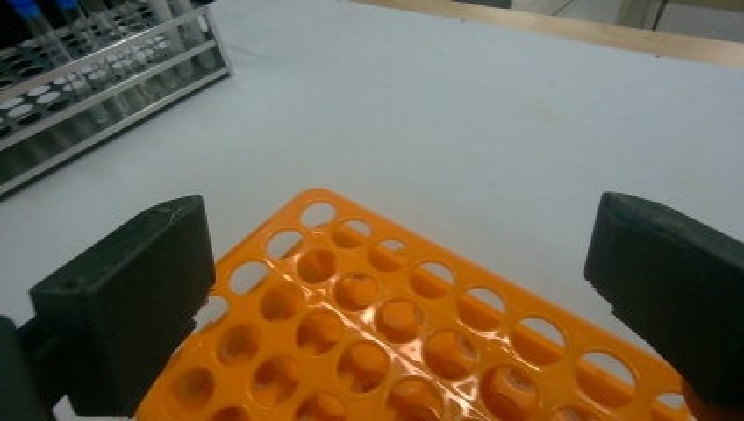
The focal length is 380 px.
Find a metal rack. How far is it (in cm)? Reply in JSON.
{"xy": [135, 83], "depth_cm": 34.7}
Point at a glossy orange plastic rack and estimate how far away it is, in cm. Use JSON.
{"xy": [371, 328], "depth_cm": 14.6}
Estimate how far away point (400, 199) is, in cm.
26.0
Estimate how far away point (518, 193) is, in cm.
25.1
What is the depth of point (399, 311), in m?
0.153
